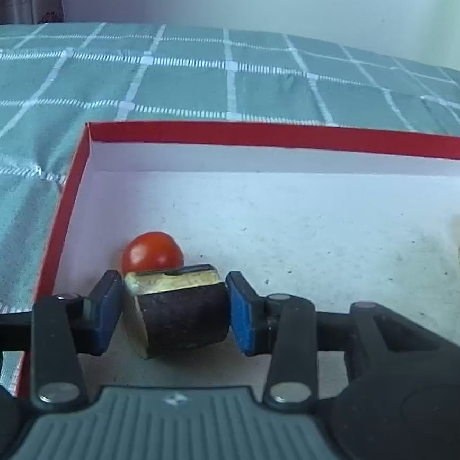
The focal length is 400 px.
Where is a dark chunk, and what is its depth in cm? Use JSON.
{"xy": [182, 320], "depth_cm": 12.8}
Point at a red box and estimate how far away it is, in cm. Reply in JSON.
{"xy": [60, 230], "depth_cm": 17.8}
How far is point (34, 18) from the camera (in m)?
1.161
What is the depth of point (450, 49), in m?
0.860
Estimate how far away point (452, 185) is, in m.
0.261
